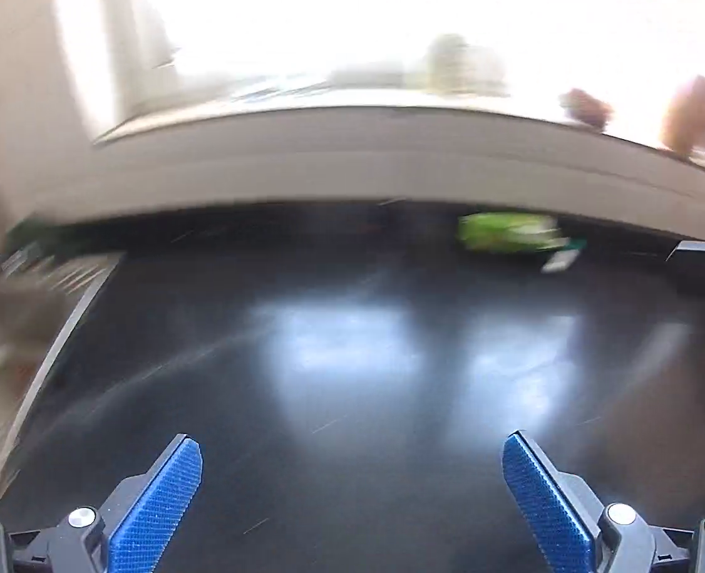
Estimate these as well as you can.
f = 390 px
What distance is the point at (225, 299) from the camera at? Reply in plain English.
It's roughly 42.7 centimetres from the lens.
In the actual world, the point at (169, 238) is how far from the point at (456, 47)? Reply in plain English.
Roughly 47.3 centimetres.
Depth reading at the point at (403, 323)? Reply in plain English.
The camera is 39.1 centimetres from the point at (403, 323).
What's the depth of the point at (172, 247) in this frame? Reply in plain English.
51.6 centimetres, roughly.
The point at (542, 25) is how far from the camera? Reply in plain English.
36.5 centimetres, roughly.
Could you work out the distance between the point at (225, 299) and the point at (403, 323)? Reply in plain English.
Straight line: 20.3 centimetres.
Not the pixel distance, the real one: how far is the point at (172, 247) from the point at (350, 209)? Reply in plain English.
My estimate is 26.2 centimetres.
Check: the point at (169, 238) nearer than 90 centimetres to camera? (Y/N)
Y.
